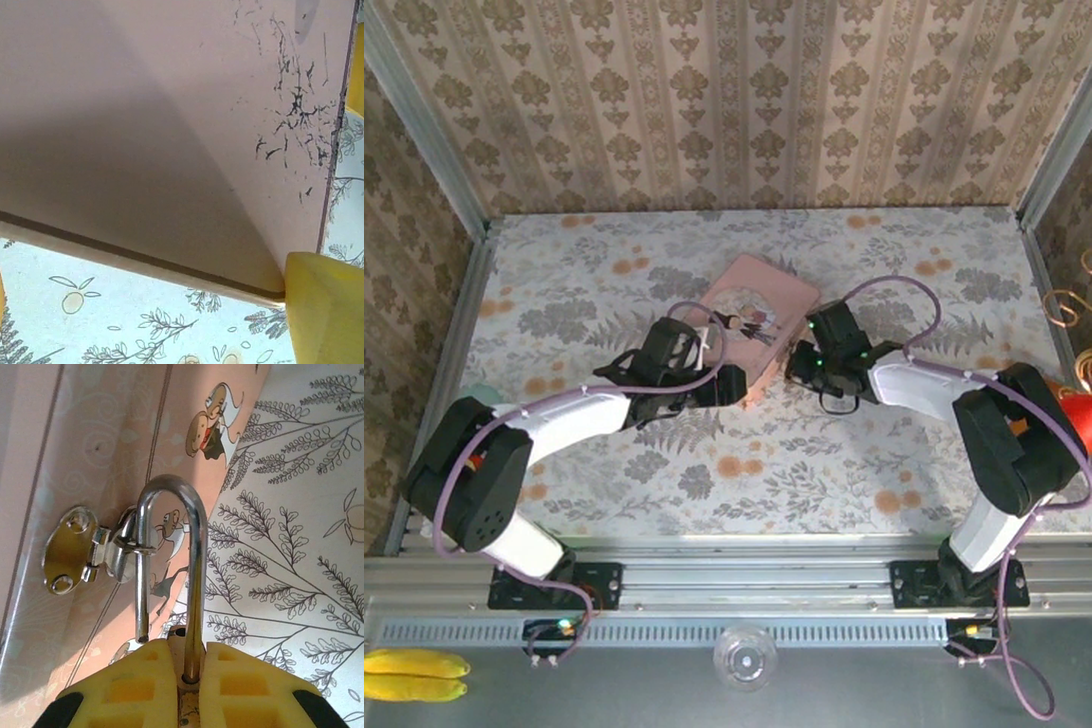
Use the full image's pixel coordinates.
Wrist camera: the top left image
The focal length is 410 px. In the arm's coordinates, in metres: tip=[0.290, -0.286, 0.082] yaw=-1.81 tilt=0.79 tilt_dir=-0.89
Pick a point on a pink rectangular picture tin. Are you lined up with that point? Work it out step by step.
Pink rectangular picture tin: pixel (56, 65)
Spot straight below the gripper: (140, 279)
Error right in the picture ≈ -0.025 m
Error up in the picture ≈ 0.043 m
Picture right, in the arm's axes = (cos(yaw), sin(yaw)) = (cos(-1.81), sin(-1.81)) = (-0.237, -0.972)
Picture up, in the arm's axes = (-sin(yaw), cos(yaw)) = (0.972, -0.237)
Move = error right · picture right + error up · picture up = -0.025 · (-0.237, -0.972) + 0.043 · (0.972, -0.237) = (0.048, 0.014) m
New position = tip + move = (0.290, -0.286) + (0.048, 0.014) = (0.338, -0.272) m
Distance to move = √(0.048² + 0.014²) = 0.050 m
Lined up (within 0.02 m)? 0.050 ≥ 0.02, so no
